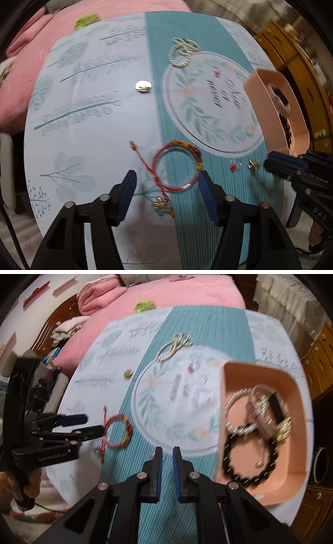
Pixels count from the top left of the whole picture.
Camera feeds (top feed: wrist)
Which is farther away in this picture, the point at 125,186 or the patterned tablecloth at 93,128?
the patterned tablecloth at 93,128
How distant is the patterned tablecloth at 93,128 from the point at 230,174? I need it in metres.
around 0.204 metres
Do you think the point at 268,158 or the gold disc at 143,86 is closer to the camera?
the point at 268,158
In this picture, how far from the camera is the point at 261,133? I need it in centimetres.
around 18.0 centimetres
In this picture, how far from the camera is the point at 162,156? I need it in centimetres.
around 16.0 centimetres
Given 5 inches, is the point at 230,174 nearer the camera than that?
no
